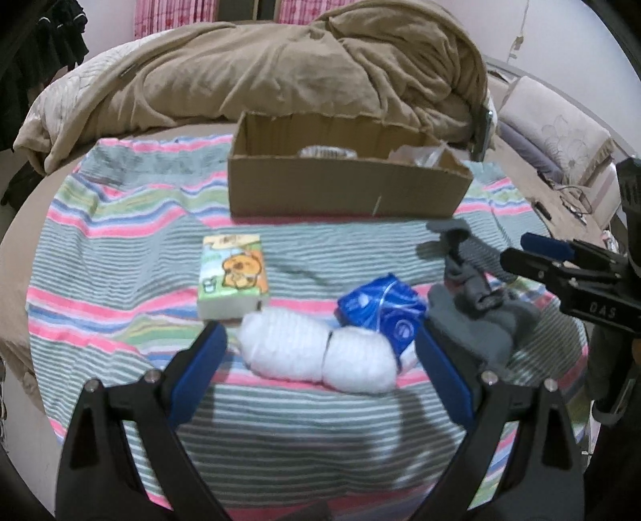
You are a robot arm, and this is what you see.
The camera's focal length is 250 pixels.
1. Distance of the white roll located at (321, 353) from the lens? (Unit: centimetres) Tell me briefly.
11.7 centimetres or so.
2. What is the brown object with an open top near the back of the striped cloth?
It is an open cardboard box.
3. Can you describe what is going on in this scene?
Several items are laid out on a striped cloth on a bed, including a cardboard box, a pack with a cartoon animal, a shiny blue packet, rolled white fabric and some grey fabric items. A crumpled beige quilt lies behind them. Black gripper jaws with blue pads reach in from the bottom, and another gripper is visible on the right.
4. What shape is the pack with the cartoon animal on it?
Rectangular, like a small block.
